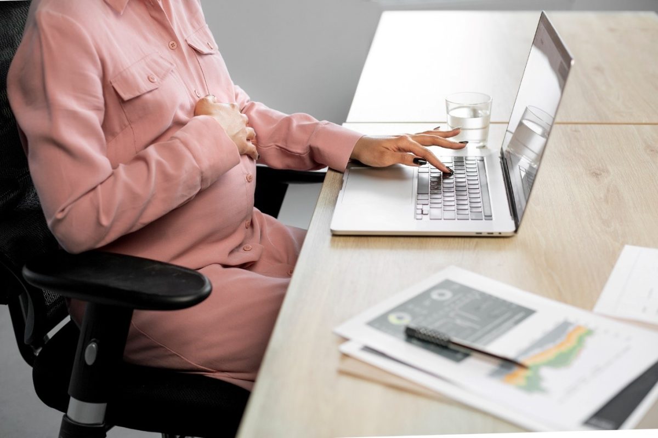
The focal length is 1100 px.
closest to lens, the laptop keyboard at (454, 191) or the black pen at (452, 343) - The black pen.
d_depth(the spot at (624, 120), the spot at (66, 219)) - 0.45 metres.
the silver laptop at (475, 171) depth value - 1.60 metres.
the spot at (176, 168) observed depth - 1.41 metres.
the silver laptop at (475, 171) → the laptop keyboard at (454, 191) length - 0.09 metres.
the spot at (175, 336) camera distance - 1.43 metres.
